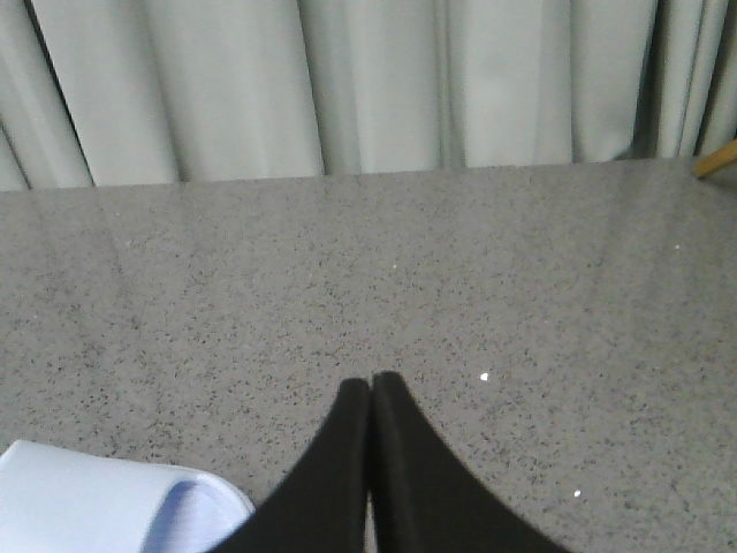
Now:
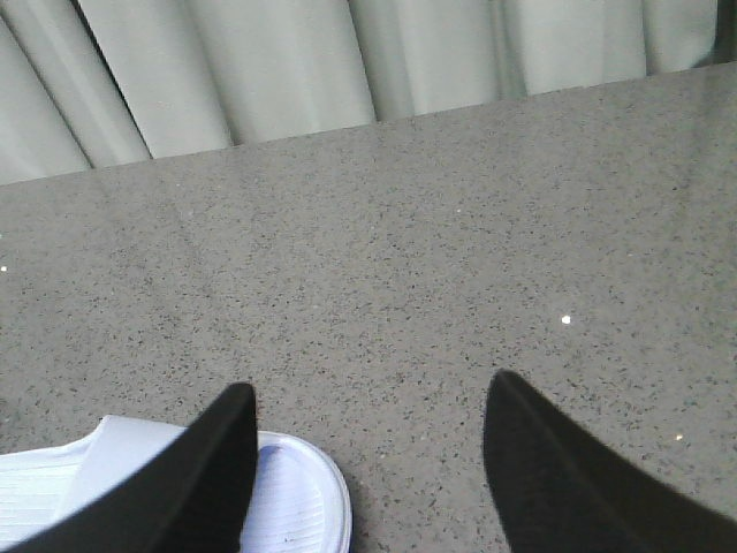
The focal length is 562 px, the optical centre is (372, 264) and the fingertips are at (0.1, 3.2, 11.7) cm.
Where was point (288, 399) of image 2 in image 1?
[209, 436]
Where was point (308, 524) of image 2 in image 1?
out of view
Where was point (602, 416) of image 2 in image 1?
[510, 469]
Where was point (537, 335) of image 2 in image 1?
[456, 389]
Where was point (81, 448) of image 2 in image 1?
out of view
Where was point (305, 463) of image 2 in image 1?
[221, 501]
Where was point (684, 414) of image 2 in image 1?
[583, 471]
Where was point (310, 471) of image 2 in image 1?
[225, 509]
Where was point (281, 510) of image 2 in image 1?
[193, 547]
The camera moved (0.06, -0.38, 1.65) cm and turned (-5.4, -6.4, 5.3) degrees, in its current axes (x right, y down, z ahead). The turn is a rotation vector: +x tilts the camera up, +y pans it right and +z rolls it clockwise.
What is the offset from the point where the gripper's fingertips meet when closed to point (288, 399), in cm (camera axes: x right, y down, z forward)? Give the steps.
Same point in image 1: (209, 436)
Lens distortion: small
Without the rotation = (209, 436) rotated by (5.4, 6.4, -5.3) degrees = (291, 387)
Disparity in y = 387 - 399 = -12 px
Pixels from centre = 387 - 264 = 123 px
Depth = (focal length * move down - pixels from centre * move ahead) / disparity = (562 * (-0.38) - 123 * 1.65) / (-12) = (-213.56 - 202.95) / (-12) = -416.51 / (-12) = 34.7 cm
Right of the camera = (x - centre x) * depth / focal length = (288 - 372) * 34.7 / 562 = -5.2 cm
Down from the camera = (y - centre y) * depth / focal length = (399 - 264) * 34.7 / 562 = 8.3 cm
Offset = (right, down, depth) - fingertips = (-5.2, 8.3, 34.7) - (0.1, 3.2, 11.7) = (-5.3, 5.1, 23.0) cm
If I closed now, would that point be between the fingertips? no
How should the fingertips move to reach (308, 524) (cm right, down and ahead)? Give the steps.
Same point in image 1: out of view, so can't triangulate
Depth: about 26.1 cm
Right of the camera = (x - centre x) * depth / focal length = (308 - 372) * 26.1 / 562 = -3.0 cm
Down from the camera = (y - centre y) * depth / focal length = (524 - 264) * 26.1 / 562 = 12.1 cm
Offset = (right, down, depth) - fingertips = (-3.0, 12.1, 26.1) - (0.1, 3.2, 11.7) = (-3.1, 8.9, 14.4) cm
If I closed now, would that point be between the fingertips? no
